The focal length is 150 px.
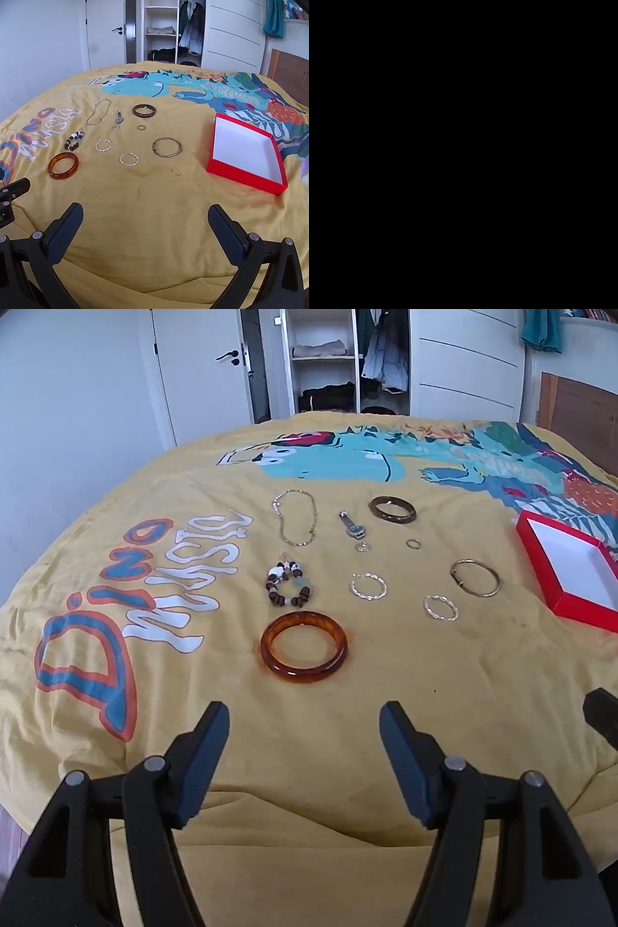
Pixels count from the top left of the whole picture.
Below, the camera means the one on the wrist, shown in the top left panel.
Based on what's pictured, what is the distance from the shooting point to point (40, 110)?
0.493m

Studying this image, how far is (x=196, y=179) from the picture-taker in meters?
0.269

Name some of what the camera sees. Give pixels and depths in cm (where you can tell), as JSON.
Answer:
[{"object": "chain necklace", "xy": [98, 112]}, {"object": "empty red box", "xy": [247, 152], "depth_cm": 33.9}]

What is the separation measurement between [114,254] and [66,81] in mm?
1130

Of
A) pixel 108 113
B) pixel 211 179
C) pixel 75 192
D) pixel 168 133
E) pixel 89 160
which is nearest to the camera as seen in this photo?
pixel 75 192

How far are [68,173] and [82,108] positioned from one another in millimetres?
322

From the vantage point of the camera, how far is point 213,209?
94 mm

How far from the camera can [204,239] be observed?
185 millimetres

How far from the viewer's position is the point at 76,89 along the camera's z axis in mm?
639

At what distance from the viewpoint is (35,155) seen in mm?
284

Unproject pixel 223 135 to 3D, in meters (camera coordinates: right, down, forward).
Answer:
(0.194, -0.056, 0.379)

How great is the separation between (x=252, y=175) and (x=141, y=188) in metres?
0.220

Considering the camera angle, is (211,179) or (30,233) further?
(211,179)

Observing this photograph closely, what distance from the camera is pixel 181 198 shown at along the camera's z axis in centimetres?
23.9

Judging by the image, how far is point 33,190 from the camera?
8.43 inches

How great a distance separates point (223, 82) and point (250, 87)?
21.4 centimetres

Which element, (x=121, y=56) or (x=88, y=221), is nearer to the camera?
(x=88, y=221)

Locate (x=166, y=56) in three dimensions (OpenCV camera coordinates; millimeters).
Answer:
(154, -1172, 1458)
